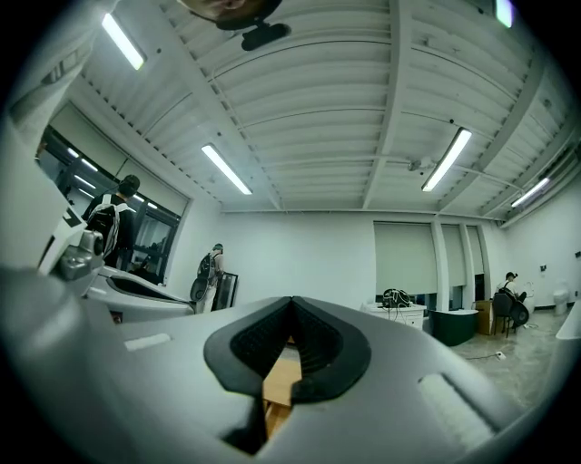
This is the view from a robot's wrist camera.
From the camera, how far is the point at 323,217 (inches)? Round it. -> 116 inches.
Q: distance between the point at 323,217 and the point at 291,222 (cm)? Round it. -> I'd say 72 centimetres.
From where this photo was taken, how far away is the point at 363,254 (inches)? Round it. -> It's roughly 98 inches from the lens.
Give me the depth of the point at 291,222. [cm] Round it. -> It's 309 centimetres away.
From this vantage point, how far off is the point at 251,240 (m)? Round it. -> The point at 251,240 sits about 3.18 metres away.
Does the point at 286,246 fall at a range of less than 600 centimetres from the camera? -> Yes
